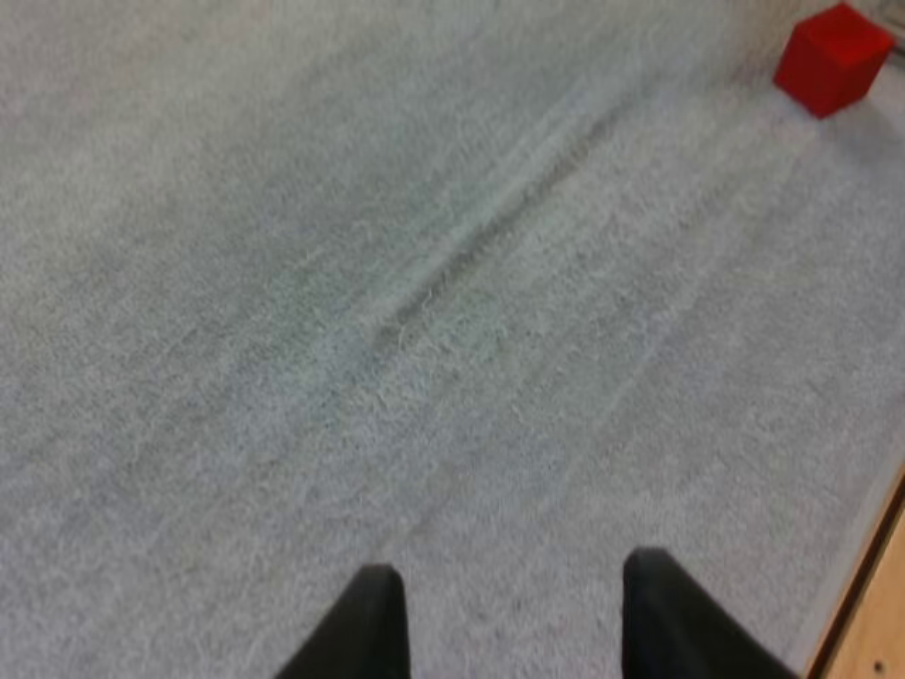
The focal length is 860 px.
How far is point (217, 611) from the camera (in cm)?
30.9
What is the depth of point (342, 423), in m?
0.35
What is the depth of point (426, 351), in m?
0.37
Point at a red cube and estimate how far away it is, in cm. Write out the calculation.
Pixel: (835, 58)
Edges: (792, 32), (869, 87)
Size in the image = sqrt((869 - 792)^2 + (87 - 32)^2) = 95 px
True size: about 5.0 cm
Distance from the camera = focal length * true size / size in the image = 860 * 5.0 / 95 = 45.3 cm
